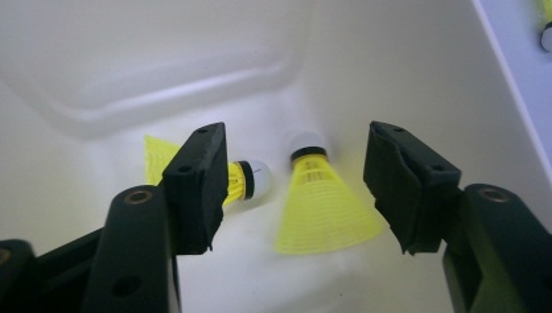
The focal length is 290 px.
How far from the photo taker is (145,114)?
0.20 m

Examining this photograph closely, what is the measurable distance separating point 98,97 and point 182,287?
143 mm

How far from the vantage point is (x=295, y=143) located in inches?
8.60

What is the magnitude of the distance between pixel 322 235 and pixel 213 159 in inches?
4.45

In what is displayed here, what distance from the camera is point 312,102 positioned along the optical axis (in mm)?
222

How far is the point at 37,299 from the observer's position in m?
0.06

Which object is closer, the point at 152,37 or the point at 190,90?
the point at 152,37

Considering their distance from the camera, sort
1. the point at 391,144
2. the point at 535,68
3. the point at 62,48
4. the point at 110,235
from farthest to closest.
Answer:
the point at 535,68 > the point at 62,48 > the point at 391,144 > the point at 110,235

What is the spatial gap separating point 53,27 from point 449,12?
8.04 inches

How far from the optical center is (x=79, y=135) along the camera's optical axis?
7.67 inches

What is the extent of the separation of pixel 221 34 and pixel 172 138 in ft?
0.27

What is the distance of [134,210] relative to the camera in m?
0.07

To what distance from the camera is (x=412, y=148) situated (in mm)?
85

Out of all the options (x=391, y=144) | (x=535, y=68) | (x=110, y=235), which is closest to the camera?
(x=110, y=235)

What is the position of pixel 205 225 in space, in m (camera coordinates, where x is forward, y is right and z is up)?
(0.082, -0.020, -0.020)

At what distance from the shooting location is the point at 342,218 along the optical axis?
0.579 feet

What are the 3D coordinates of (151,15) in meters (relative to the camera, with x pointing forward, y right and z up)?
(0.181, -0.079, 0.090)

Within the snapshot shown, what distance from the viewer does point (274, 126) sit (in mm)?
221

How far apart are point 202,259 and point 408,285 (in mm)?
148

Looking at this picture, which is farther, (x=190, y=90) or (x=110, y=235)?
(x=190, y=90)

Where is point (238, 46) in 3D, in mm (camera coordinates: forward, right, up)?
(219, -29, 84)

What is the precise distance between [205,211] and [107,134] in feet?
0.51

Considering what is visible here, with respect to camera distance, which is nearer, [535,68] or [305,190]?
[305,190]
